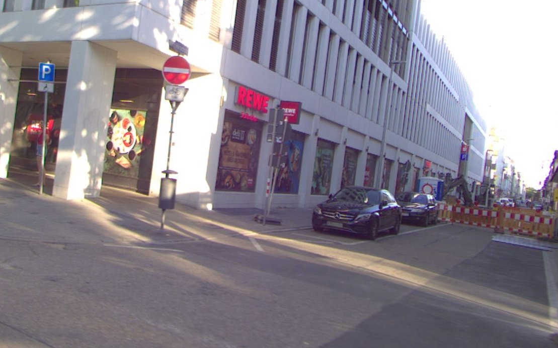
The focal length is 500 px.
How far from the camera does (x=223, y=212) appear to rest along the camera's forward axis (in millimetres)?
15074

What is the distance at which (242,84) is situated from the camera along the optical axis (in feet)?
51.1

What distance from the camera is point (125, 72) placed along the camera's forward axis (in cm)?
1584

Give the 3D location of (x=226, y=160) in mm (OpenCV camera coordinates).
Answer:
(-1695, -427, 15862)

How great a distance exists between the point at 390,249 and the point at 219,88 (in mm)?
6382

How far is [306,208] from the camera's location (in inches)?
836

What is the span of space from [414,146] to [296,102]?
21.8 m

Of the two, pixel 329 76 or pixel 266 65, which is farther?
pixel 329 76

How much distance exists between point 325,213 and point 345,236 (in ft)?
2.83

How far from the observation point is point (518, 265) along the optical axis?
13888mm

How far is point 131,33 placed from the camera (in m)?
11.0

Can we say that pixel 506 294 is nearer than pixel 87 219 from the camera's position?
Yes

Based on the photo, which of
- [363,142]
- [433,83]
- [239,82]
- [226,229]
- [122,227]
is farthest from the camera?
[433,83]

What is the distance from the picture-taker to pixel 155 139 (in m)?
15.2

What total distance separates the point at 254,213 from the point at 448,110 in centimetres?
3999

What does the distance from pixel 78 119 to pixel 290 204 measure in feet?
34.5

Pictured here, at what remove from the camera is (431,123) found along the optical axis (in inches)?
1759

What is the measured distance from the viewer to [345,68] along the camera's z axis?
23.9 metres

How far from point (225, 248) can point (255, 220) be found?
5025 mm

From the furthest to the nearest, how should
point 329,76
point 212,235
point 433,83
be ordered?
point 433,83 > point 329,76 > point 212,235

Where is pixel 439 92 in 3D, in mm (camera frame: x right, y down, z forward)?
(14167, -7070, 45869)

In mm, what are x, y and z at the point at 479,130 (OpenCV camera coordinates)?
(29926, -6287, 78119)

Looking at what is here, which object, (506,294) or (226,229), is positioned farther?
(226,229)
